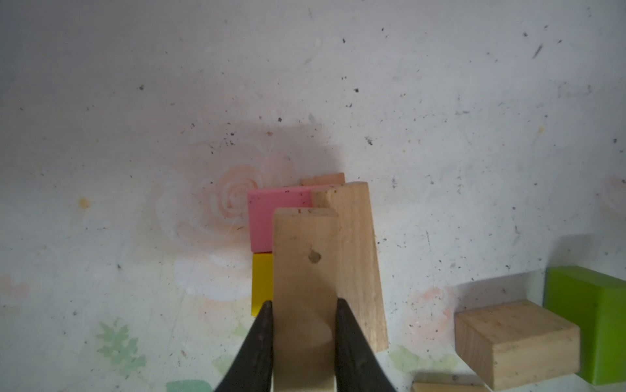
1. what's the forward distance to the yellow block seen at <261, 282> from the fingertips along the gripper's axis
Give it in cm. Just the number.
1.8
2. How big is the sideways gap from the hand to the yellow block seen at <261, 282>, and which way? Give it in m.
left 0.021
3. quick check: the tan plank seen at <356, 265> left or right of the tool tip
right
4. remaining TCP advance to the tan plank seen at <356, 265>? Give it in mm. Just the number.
13
